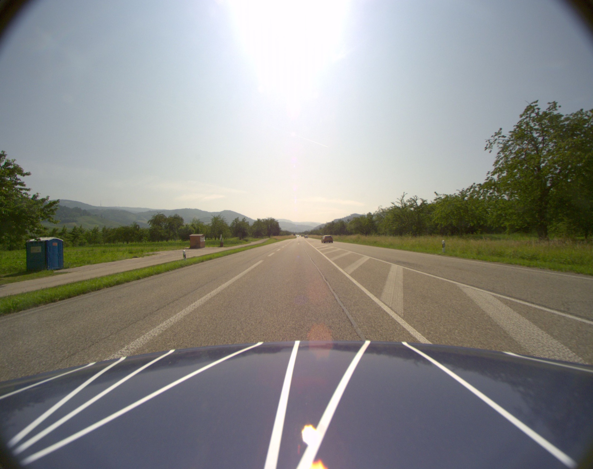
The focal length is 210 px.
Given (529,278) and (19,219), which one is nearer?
(529,278)

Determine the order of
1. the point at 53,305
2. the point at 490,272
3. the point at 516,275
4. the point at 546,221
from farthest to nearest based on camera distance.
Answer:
1. the point at 546,221
2. the point at 490,272
3. the point at 516,275
4. the point at 53,305

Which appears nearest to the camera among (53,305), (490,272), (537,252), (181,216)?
(53,305)

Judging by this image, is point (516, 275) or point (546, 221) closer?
point (516, 275)

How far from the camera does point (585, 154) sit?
39.8ft

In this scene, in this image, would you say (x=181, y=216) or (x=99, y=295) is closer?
(x=99, y=295)

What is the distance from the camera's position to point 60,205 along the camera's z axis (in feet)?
37.4

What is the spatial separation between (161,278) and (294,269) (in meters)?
5.93

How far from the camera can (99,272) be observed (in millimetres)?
13784

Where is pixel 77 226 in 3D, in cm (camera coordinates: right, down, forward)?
(-7213, -345, 6831)

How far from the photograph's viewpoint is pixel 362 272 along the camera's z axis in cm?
882

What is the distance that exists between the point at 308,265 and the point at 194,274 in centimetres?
566

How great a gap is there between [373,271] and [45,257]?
20.4 meters

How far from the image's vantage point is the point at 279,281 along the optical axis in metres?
7.74

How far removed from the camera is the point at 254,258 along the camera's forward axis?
52.6ft

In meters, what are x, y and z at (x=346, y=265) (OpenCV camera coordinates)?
(2.56, 1.48, 10.94)

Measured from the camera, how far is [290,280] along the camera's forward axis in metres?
7.76

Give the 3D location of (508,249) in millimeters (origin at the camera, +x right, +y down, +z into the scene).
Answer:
(12503, 747, 12344)

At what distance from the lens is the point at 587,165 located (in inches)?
543

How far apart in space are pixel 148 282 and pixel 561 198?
23102 mm

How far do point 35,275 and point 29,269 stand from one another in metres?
1.24

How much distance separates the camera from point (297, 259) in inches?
565

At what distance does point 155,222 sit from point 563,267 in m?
86.8
